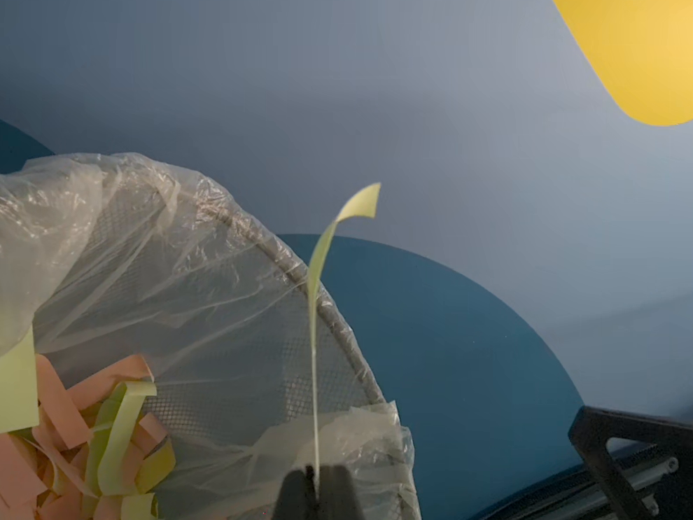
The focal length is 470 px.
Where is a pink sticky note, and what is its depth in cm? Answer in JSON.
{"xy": [130, 368], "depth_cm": 31.4}
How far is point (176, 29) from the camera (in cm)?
38.8
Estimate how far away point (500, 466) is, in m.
0.593
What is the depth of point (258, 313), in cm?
30.1
